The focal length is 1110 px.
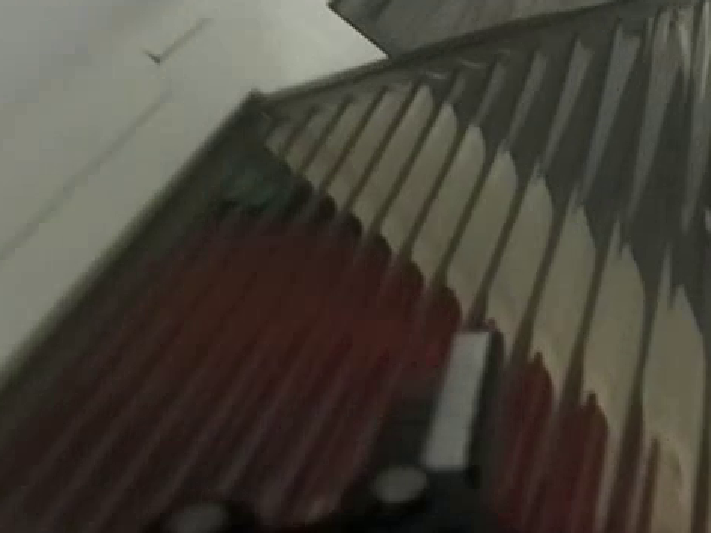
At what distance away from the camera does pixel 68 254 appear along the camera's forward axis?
0.969 ft

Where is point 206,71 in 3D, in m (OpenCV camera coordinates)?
(-0.044, -0.059, 0.355)

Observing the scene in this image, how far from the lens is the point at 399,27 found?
0.422 meters

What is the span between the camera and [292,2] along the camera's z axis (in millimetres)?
397

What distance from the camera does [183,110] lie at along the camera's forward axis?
341 millimetres

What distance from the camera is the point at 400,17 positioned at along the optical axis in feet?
1.398

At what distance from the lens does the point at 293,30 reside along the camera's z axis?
387mm

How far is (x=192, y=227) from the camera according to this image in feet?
1.019

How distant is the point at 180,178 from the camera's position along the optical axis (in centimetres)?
32.9

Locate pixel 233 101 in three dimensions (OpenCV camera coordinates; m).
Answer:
(-0.036, -0.051, 0.356)

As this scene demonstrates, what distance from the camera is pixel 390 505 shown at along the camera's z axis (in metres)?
0.115
